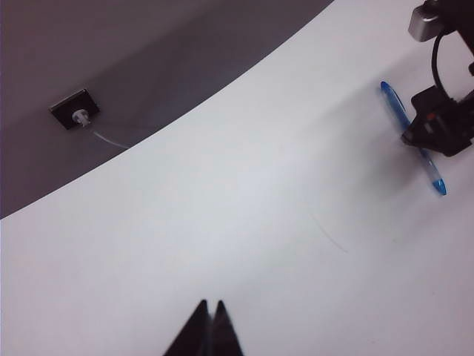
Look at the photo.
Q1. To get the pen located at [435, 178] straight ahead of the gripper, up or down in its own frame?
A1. Down.

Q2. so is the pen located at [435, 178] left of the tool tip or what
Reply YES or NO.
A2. NO.

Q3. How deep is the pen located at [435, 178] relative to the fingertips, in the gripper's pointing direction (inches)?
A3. 10.7 in.

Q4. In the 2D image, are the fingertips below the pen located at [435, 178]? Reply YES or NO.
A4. YES.

